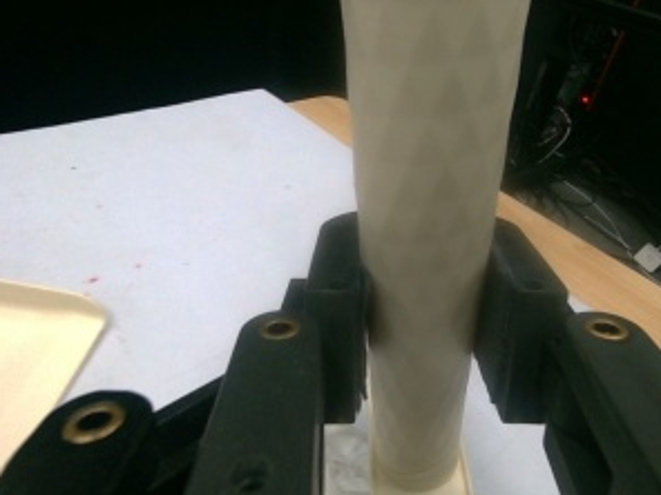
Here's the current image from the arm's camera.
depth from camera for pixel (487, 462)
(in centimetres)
Somewhere near 20.9 centimetres.
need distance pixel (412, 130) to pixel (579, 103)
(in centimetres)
Around 187.2 centimetres.
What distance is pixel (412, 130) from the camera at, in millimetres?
It's 66 millimetres away.
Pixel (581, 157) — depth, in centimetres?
I'd estimate 172.8 centimetres.
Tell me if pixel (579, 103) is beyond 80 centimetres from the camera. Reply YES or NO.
YES
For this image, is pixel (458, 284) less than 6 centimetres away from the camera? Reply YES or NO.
NO
